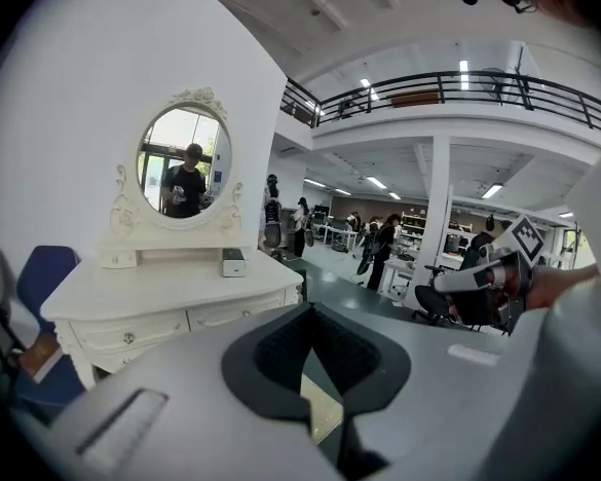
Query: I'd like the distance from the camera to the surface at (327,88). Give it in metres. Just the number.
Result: 2.69
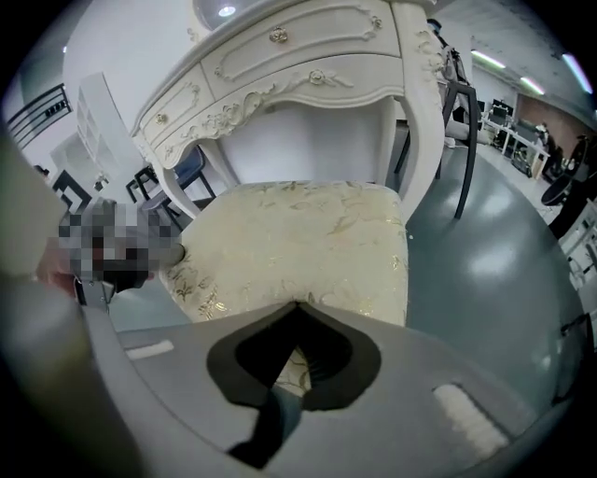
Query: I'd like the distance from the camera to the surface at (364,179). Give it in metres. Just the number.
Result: 0.73
